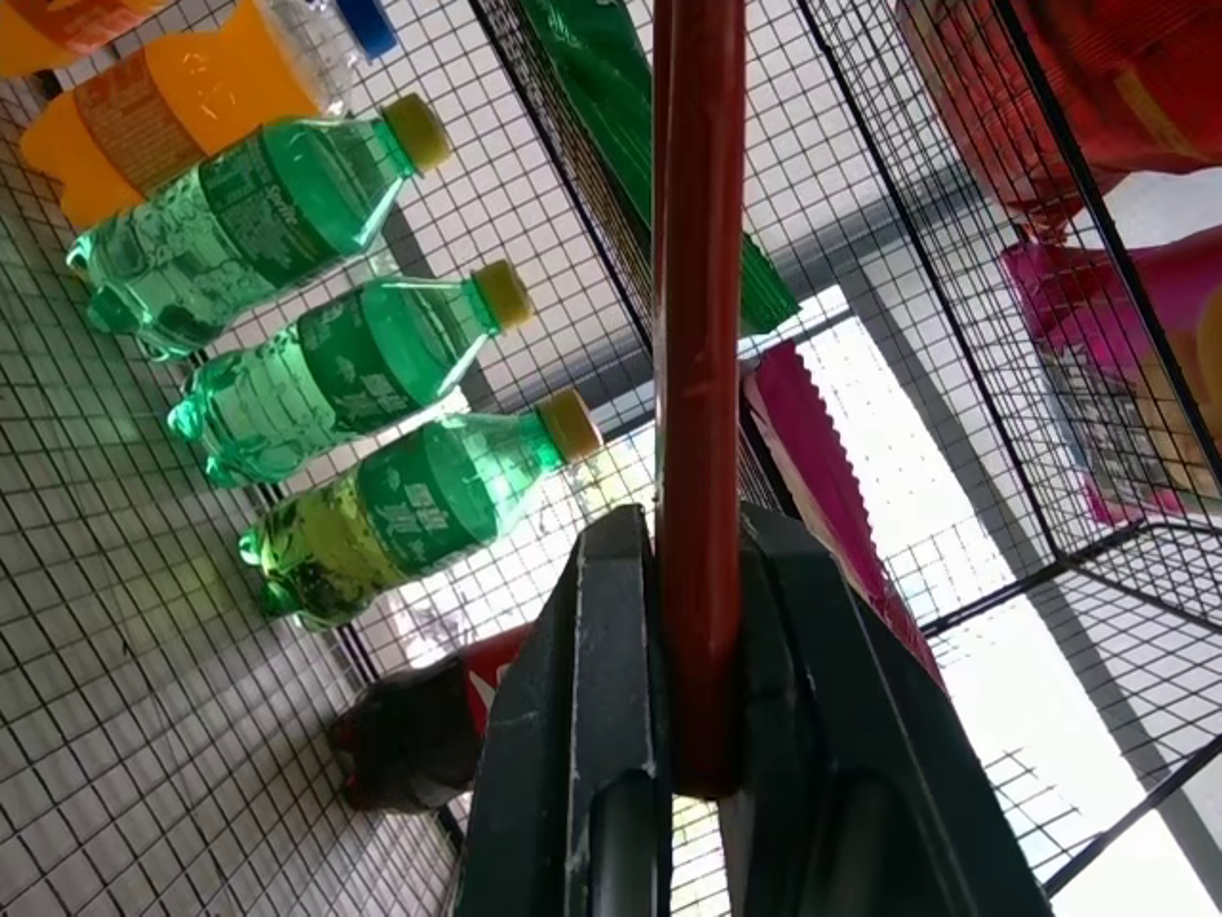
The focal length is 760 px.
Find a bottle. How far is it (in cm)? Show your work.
Position in the image: (371, 358)
Opposite edges: (201, 441), (522, 285)
Size in pixels = √((522 − 201)² + (441 − 285)²) = 357 px
Real size ≈ 14.6 cm
Distance = focal length × real size / size in pixels = 760 × 14.6 / 357 = 31.1 cm
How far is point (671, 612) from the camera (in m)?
0.069
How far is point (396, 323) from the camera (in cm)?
30.2
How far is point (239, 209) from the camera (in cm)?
27.7
